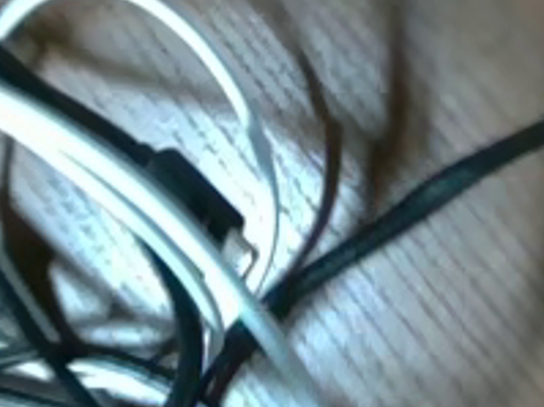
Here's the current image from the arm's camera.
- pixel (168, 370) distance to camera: 0.190 m
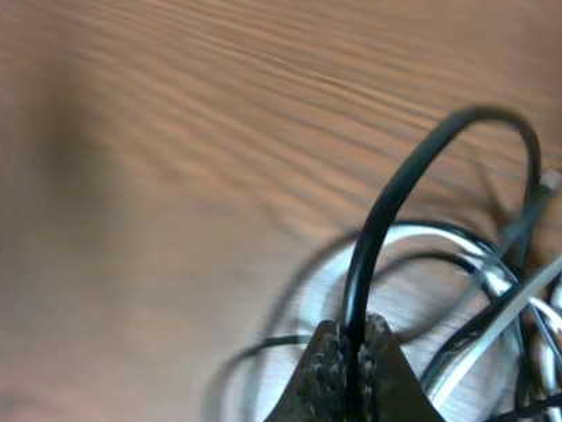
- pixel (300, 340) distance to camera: 0.249 m
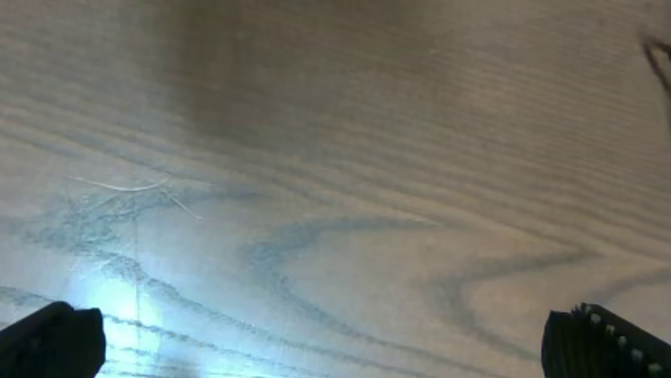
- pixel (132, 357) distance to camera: 0.276 m
